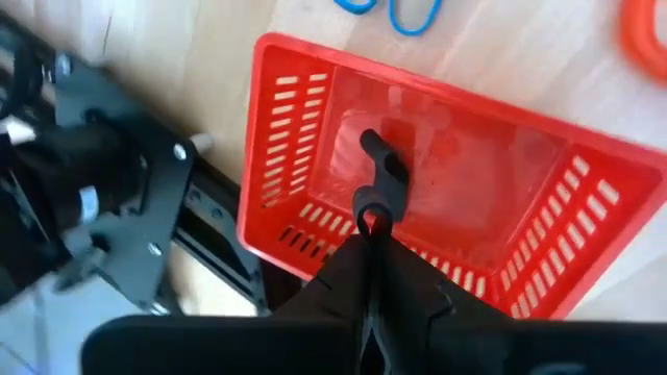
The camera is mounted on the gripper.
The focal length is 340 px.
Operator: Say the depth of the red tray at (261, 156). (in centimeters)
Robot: 16.6 cm
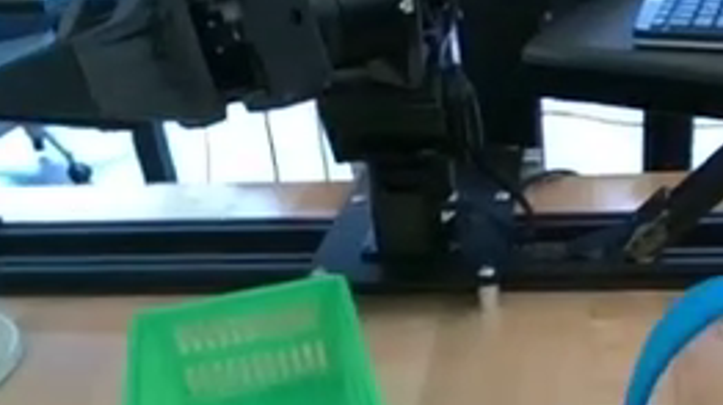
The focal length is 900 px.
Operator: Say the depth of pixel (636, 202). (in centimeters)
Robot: 64.6 cm
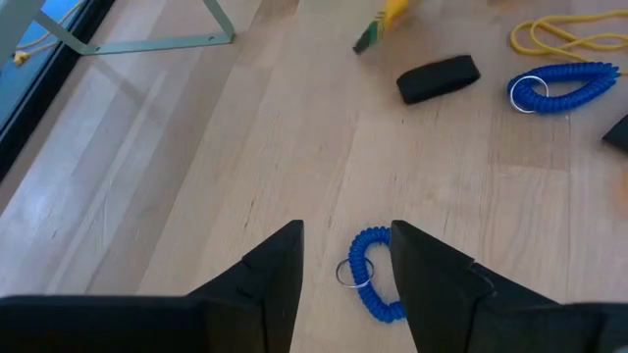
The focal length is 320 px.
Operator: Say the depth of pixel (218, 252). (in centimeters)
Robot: 24.2 cm
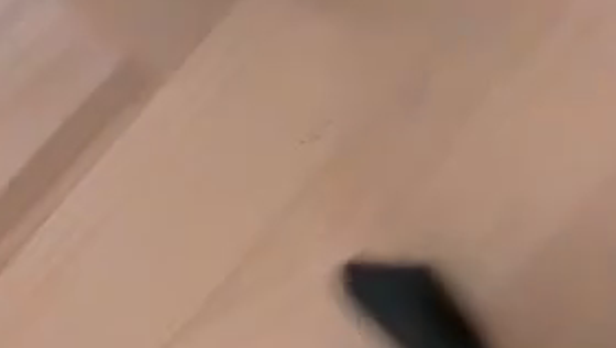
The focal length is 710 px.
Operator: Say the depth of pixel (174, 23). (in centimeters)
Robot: 18.7 cm
